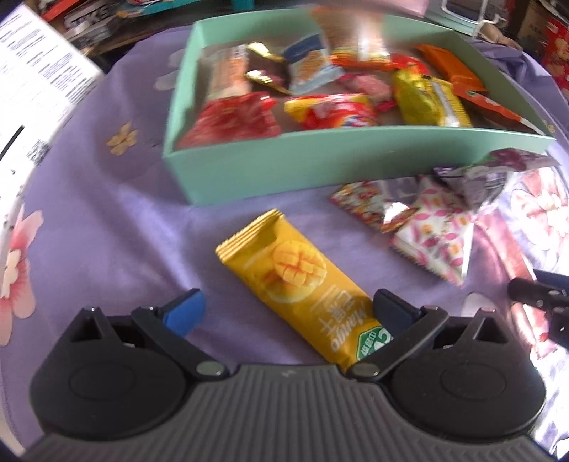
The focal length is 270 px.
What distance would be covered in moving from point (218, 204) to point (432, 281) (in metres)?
0.162

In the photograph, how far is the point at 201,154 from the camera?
140 millimetres

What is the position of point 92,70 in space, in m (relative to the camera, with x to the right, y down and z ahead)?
(-0.398, -0.321, 0.355)

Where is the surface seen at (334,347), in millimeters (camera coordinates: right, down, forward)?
(25, 64, 131)

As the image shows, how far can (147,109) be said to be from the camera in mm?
235

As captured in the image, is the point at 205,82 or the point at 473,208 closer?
the point at 473,208

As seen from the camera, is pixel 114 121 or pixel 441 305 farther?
pixel 114 121

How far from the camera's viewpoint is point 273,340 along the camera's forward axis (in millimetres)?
146

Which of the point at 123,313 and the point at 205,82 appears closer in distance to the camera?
the point at 123,313

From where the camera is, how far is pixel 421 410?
42 mm

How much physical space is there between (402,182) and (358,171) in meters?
0.045

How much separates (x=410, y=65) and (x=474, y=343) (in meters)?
0.278

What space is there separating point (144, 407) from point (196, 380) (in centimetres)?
1.7

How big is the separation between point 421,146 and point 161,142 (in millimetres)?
215

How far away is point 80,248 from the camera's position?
0.169m

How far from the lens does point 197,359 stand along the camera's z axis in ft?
0.209

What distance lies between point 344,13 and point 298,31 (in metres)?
0.077

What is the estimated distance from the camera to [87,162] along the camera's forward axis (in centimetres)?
20.8

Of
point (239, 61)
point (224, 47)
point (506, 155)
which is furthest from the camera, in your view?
point (224, 47)

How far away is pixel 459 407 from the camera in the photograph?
0.039 metres

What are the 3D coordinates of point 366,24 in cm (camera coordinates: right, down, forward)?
(8.6, -22.1, 21.4)

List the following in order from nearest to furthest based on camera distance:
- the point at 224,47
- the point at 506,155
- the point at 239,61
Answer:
the point at 506,155
the point at 239,61
the point at 224,47

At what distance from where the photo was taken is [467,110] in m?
0.228
